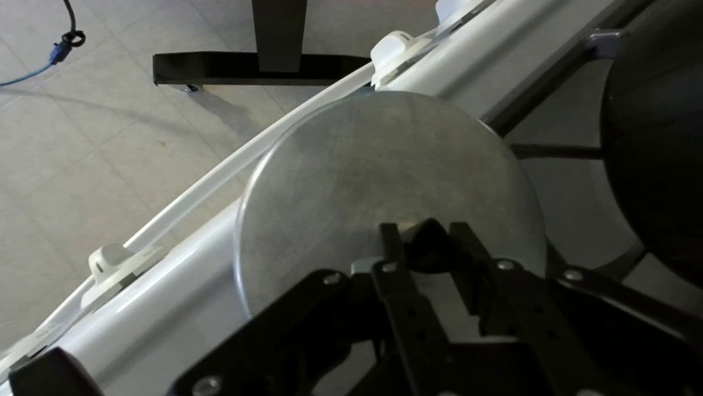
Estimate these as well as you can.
Depth to the spot at pixel (70,224), please. [centimeters]
Answer: about 102.7 cm
How much greater is the camera distance to the spot at pixel (282,41) than to the spot at pixel (502,375)? [centimeters]
Answer: about 81.5 cm
So how far away from us is the spot at pixel (169,293) in this picture? [centimeters]
Answer: about 20.2 cm
Depth of the spot at pixel (85,193) from the viewer? [centimeters]
Answer: about 104.0 cm
Work out how far the spot at pixel (458,232) is from the spot at pixel (169,293). [centimeters]
Answer: about 14.5 cm
Find the depth of the spot at pixel (458,232). [centimeters]
Answer: about 15.6 cm
Work out how far the spot at pixel (282,41) is from the spot at pixel (85,193). [centimeters]
Answer: about 64.3 cm
How much is the distance from the spot at pixel (70,224) to the spot at pixel (502,375)? [centimeters]
Answer: about 120.6 cm
